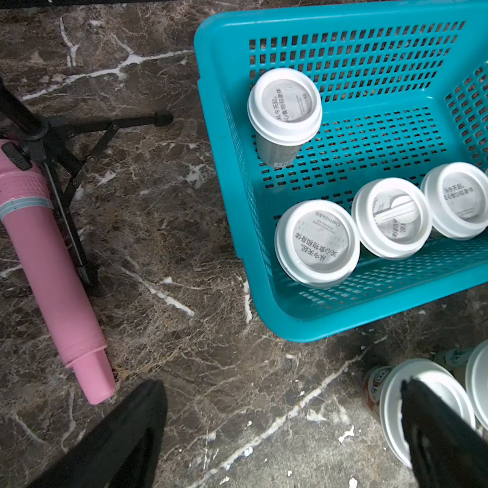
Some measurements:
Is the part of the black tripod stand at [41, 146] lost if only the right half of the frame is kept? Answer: Yes
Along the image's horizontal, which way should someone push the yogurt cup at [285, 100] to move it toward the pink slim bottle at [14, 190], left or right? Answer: Left
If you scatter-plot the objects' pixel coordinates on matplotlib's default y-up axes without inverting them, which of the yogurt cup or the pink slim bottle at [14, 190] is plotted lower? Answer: The yogurt cup
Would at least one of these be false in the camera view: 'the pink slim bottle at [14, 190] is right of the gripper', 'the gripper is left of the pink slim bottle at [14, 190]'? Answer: Yes
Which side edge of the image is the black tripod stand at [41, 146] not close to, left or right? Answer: Right
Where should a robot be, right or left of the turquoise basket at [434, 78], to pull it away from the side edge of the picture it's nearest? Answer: Left
